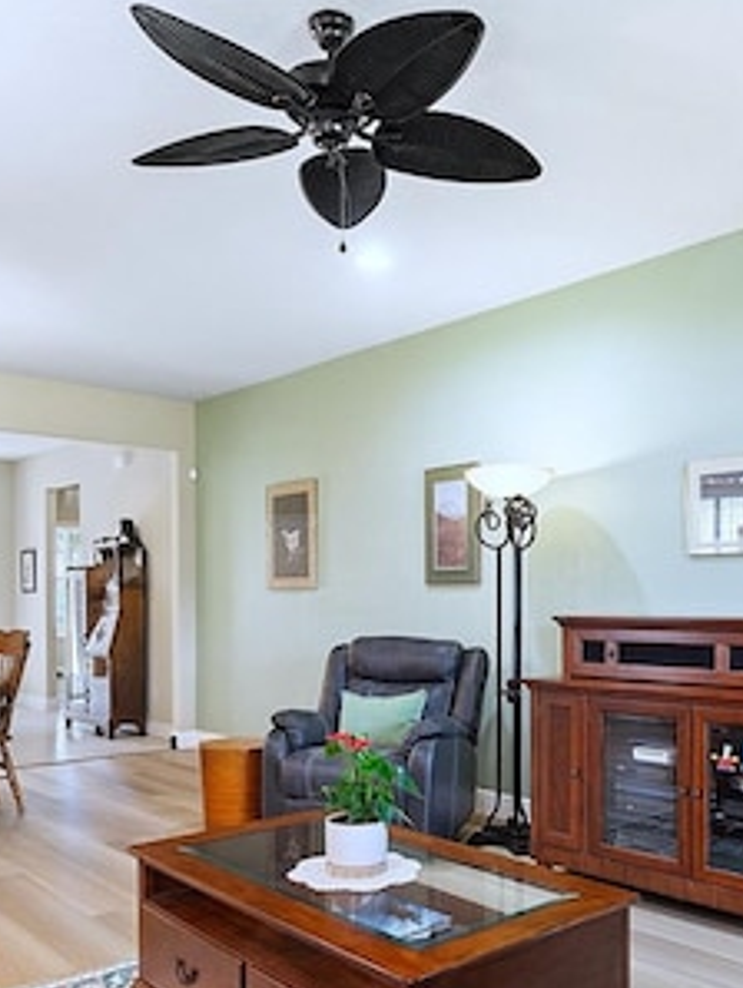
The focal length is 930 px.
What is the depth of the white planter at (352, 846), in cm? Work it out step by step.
Edges: (324, 846), (389, 846)
Actual size ~ 16.0 cm
Size in the image = 389 - 324 = 65 px
Depth = focal length * actual size / size in the image = 930 * 16.0 / 65 = 228.9 cm
